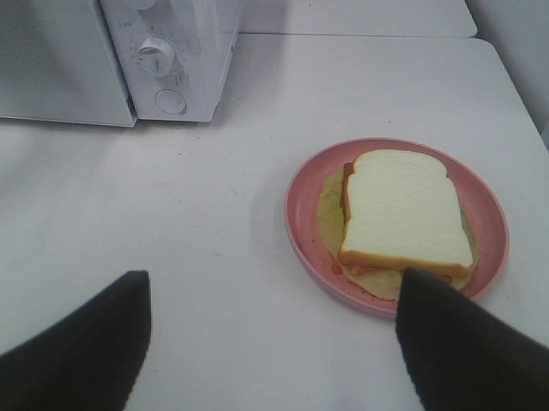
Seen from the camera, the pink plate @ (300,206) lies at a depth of 44.5cm.
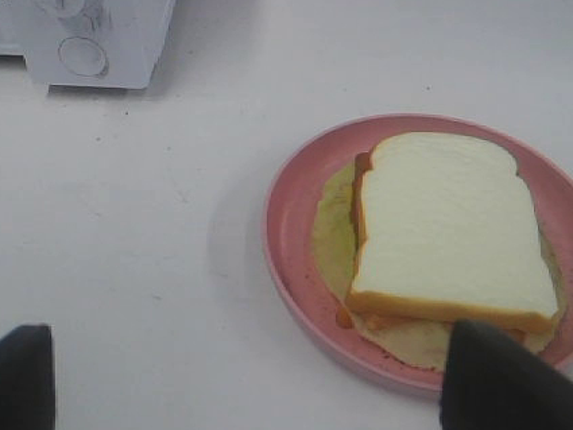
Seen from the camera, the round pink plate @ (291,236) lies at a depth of 44.5cm.
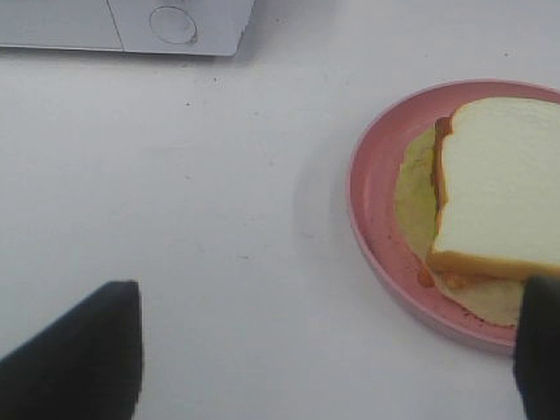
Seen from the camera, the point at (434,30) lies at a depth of 55.4cm.
